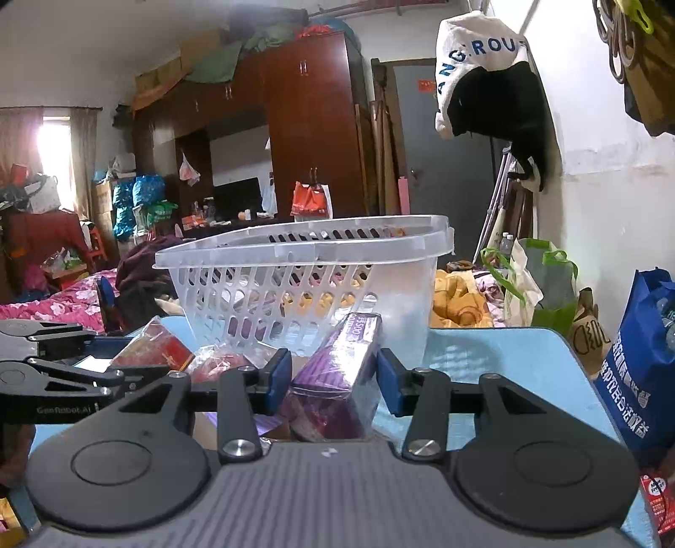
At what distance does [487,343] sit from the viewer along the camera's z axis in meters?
0.295

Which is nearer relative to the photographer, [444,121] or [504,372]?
[504,372]

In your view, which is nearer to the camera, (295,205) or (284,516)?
(284,516)

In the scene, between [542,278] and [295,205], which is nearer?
[542,278]

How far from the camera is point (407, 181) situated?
254.9cm

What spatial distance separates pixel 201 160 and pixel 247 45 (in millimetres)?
1383

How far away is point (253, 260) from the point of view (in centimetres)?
22.8

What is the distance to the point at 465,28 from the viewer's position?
3.065 feet

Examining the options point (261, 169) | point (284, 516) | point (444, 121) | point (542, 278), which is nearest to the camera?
point (284, 516)

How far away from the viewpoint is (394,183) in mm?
2624

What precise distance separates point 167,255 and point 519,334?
1.227 ft

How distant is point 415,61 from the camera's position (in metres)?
2.292

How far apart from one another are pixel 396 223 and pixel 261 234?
0.189 m

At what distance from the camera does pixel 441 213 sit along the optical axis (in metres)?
2.532

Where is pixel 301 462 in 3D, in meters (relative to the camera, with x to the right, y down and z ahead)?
(-0.007, 0.035, 0.054)

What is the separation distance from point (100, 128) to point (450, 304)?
4211 millimetres

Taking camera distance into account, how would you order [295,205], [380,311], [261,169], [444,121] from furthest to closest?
[261,169] → [295,205] → [444,121] → [380,311]

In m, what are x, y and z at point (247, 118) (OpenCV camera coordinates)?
(-0.815, -1.536, 2.608)

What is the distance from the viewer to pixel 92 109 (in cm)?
256.3

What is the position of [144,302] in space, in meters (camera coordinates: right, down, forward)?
(-0.658, 0.075, 0.948)

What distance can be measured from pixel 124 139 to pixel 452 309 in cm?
416.6

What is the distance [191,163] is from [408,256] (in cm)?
344.9

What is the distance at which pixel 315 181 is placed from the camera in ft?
8.111
